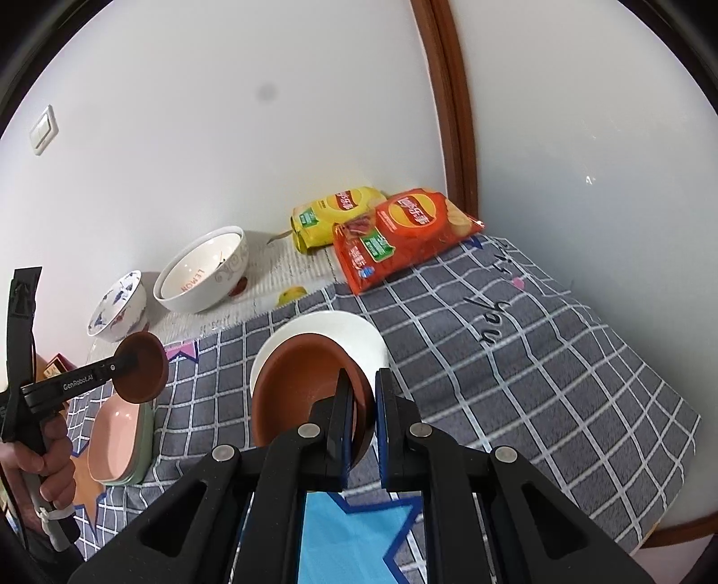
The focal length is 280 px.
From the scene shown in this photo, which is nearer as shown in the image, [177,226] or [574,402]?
[574,402]

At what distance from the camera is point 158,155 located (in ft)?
1.16

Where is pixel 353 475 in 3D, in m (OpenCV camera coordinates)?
(-0.009, 0.142, 0.202)

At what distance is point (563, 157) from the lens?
0.907ft

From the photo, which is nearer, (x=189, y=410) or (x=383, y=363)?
(x=383, y=363)

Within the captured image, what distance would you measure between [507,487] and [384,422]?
45 millimetres

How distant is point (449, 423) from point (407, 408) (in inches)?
5.95

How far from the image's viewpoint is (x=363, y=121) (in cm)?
44.3

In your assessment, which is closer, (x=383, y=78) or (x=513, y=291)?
(x=513, y=291)

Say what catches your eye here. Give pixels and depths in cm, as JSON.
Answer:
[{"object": "plain white bowl", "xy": [355, 335], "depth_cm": 25.2}, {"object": "green dish", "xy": [146, 443], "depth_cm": 22.6}]

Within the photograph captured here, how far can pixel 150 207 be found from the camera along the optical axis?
15.93 inches

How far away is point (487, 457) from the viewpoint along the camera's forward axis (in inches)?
2.66

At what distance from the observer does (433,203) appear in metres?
0.35

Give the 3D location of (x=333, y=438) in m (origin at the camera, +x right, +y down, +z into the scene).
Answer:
(-0.009, 0.040, 0.076)

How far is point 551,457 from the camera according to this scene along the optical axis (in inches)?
6.49

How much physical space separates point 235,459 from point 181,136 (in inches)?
21.44

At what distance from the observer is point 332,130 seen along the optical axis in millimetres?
440

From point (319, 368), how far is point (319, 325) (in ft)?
0.46
